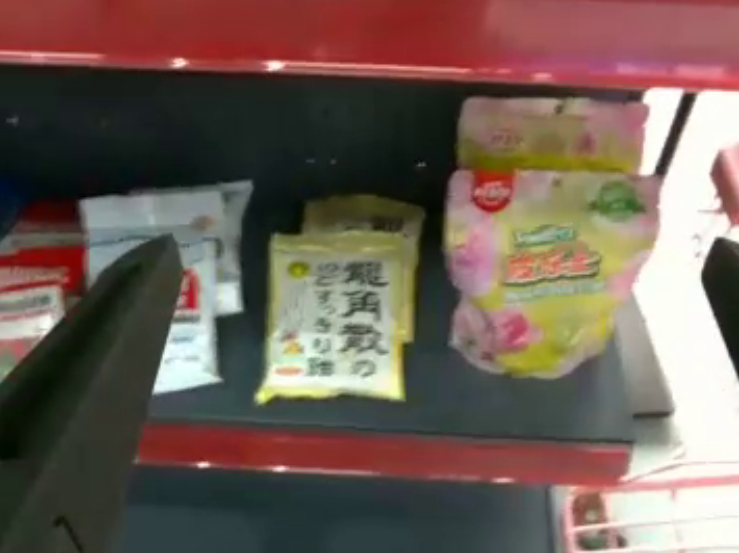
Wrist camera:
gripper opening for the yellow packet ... 12 cm.
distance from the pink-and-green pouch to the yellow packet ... 21 cm.
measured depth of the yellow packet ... 65 cm.
